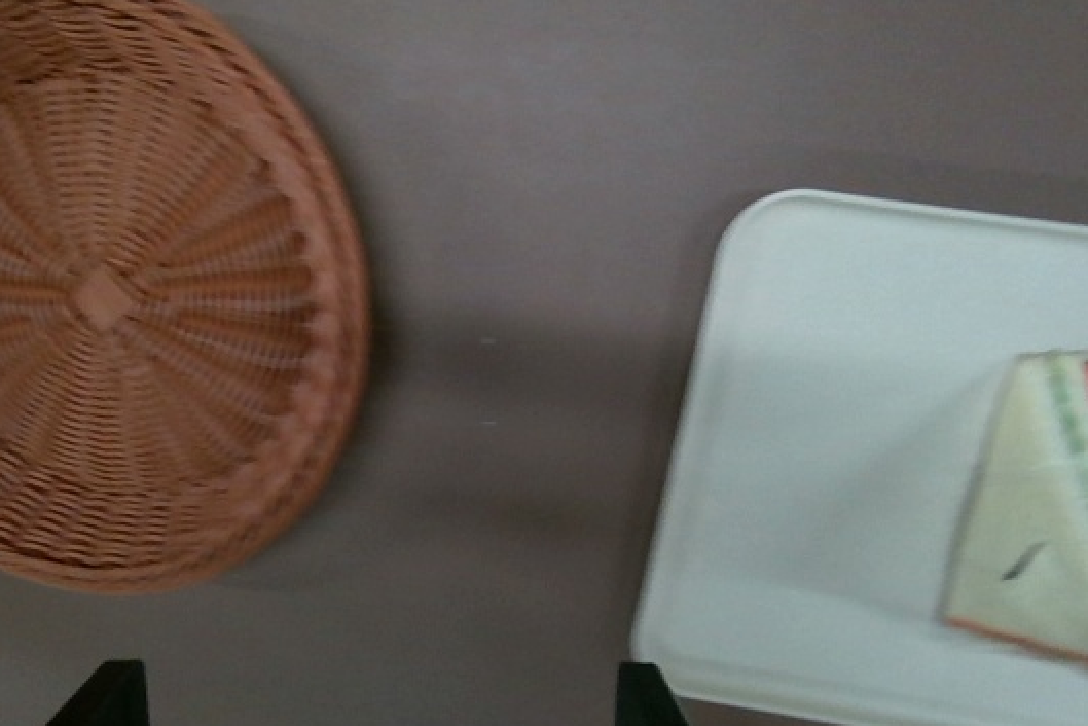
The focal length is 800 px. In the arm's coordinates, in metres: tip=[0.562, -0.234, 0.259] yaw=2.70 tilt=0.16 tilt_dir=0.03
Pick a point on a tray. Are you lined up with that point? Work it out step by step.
Tray: pixel (813, 533)
Where the gripper would land: (491, 402)
Error right in the image ≈ 0.163 m
Error up in the image ≈ -0.064 m
Image right, in the arm's axes = (cos(yaw), sin(yaw)) = (cos(2.70), sin(2.70)) = (-0.904, 0.427)
Image up, in the arm's axes = (-sin(yaw), cos(yaw)) = (-0.427, -0.904)
Move = error right × image right + error up × image up = 0.163 × (-0.904, 0.427) + (-0.064) × (-0.427, -0.904) = (-0.120, 0.127) m
New position = tip + move = (0.562, -0.234) + (-0.120, 0.127) = (0.442, -0.107) m
Length of the move = √((-0.120)² + 0.127²) = 0.175 m
Lined up (within 0.02 m)? 0.175 ≥ 0.02, so no
